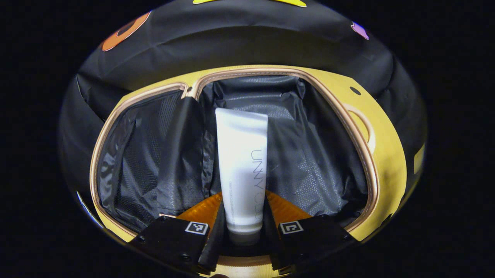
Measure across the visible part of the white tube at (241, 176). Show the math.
Actual span ~ 3.7 cm
Endpoints: (220, 176), (265, 177)
Apparent span = sqrt((265 - 220)**2 + (177 - 176)**2) = 45 px
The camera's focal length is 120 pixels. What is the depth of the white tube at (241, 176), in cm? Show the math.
Depth = focal length * actual span / apparent span = 120 * 3.7 / 45 = 9.9 cm
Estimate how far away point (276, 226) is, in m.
0.065
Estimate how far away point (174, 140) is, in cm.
11.9
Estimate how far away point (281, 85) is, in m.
0.214
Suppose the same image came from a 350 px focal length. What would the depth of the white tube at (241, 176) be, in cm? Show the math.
Depth = focal length * actual span / apparent span = 350 * 3.7 / 45 = 28.8 cm
